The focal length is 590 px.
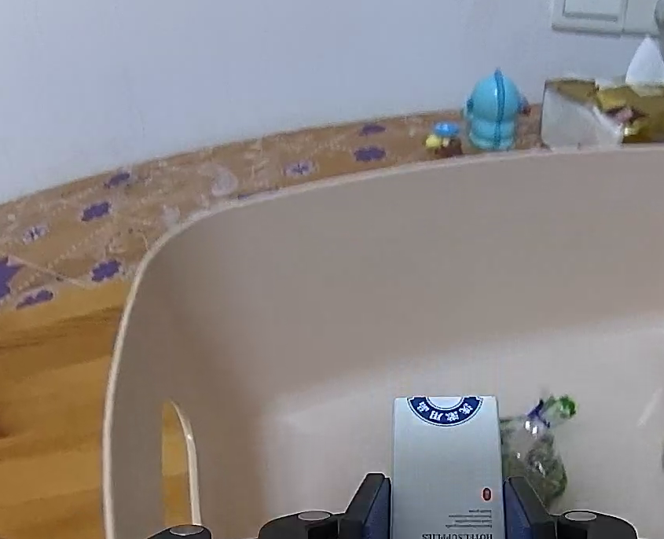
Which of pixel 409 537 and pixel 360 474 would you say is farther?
pixel 360 474

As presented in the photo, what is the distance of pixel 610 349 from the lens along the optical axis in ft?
0.96

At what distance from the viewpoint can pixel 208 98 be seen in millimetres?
550

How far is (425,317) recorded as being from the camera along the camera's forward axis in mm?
278

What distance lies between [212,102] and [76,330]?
27.3 cm

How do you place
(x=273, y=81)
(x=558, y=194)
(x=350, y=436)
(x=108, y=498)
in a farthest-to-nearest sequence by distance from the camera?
1. (x=273, y=81)
2. (x=350, y=436)
3. (x=558, y=194)
4. (x=108, y=498)

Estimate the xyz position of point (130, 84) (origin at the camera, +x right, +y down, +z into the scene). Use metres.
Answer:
(-0.199, -0.180, 0.525)

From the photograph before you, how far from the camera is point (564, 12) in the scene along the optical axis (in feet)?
1.77

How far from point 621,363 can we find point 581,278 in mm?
55

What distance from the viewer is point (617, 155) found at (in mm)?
246

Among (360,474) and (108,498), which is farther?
(360,474)

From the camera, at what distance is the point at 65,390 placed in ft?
1.08

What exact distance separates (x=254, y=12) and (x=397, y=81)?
160 millimetres

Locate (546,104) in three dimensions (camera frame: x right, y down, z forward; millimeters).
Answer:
(186, -154, 491)

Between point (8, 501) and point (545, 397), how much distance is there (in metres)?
0.29

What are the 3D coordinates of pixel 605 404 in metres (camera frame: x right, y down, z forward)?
(0.137, 0.067, 0.267)

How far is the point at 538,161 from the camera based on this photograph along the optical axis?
244 mm

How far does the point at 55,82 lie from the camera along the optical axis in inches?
19.95

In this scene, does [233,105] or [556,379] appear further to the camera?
[233,105]

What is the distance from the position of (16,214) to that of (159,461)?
46.5 centimetres

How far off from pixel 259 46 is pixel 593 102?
305 mm

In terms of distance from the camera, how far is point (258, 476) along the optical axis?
0.26 metres

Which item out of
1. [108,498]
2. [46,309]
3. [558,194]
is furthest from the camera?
[46,309]
